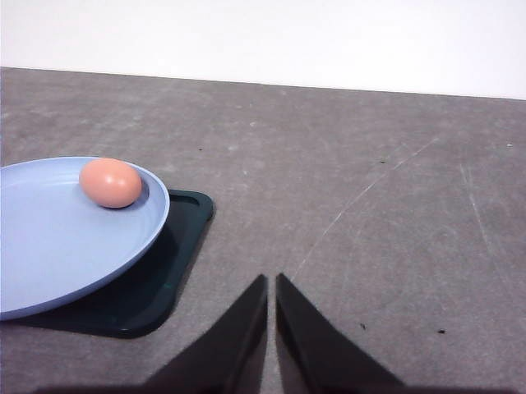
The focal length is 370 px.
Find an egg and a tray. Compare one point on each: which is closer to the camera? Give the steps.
Egg: at (109, 182), depth ~ 31.8 cm
Tray: at (164, 287), depth ~ 26.5 cm
Compare the depths: 26.5 < 31.8
Answer: tray
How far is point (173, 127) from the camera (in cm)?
51.5
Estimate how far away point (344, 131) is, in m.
0.53
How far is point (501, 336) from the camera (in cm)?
25.2
